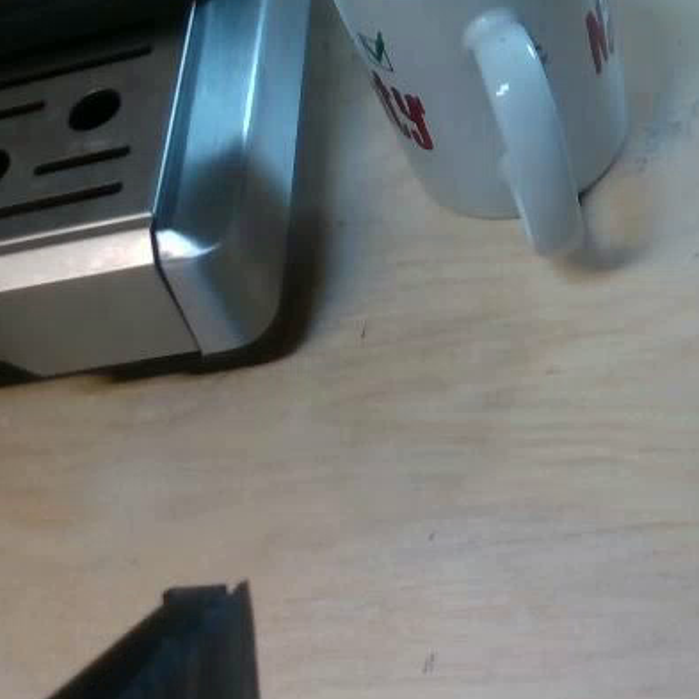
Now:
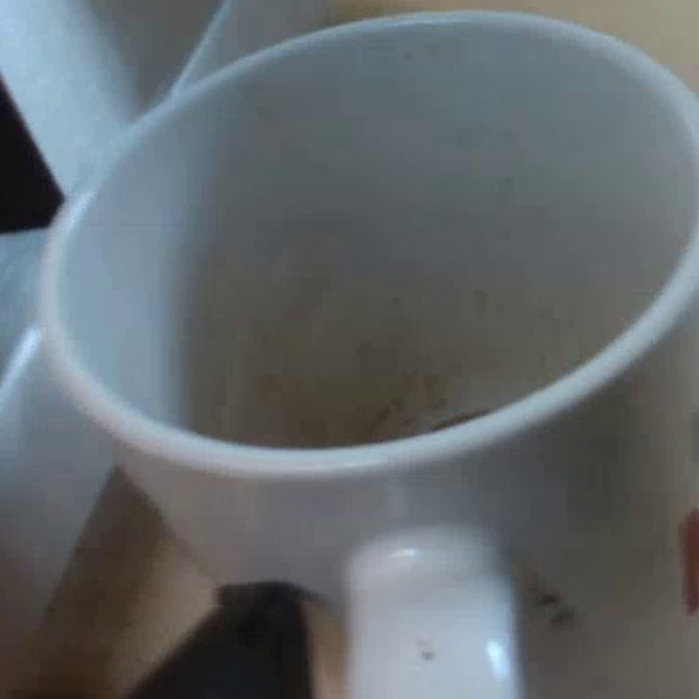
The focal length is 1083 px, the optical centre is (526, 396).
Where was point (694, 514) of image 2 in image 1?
[590, 14]
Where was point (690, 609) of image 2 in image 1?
[597, 72]
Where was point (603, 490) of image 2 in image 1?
out of view
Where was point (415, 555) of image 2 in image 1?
[489, 20]
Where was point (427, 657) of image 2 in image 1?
[503, 40]
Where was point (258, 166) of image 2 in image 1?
out of view
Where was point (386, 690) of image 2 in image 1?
[491, 60]
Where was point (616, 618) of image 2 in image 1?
[566, 63]
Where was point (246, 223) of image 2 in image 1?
out of view
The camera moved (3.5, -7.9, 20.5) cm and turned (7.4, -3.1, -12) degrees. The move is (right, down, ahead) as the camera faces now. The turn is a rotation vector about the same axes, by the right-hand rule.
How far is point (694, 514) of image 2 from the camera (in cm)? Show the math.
In image 1: (590, 14)
Lens distortion: small
Corrected for the turn = (590, 14) rotated by (-7.4, 3.1, 12) degrees = (707, 189)
Parallax in y = 189 - 514 = -325 px
Pixels from centre = 189 - 396 = -207 px
Depth = (focal length * move down - pixels from centre * move ahead) / parallax = (1083 * (-7.9) - (-207) * 20.5) / (-325) = (-8555.7 - (-4243.5)) / (-325) = -4312.2 / (-325) = 13.3 cm
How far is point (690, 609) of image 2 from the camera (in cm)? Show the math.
In image 1: (597, 72)
Lens distortion: small
Corrected for the turn = (597, 72) rotated by (-7.4, 3.1, 12) degrees = (703, 244)
Parallax in y = 244 - 609 = -365 px
Pixels from centre = 244 - 396 = -152 px
Depth = (focal length * move down - pixels from centre * move ahead) / parallax = (1083 * (-7.9) - (-152) * 20.5) / (-365) = (-8555.7 - (-3116)) / (-365) = -5439.7 / (-365) = 14.9 cm
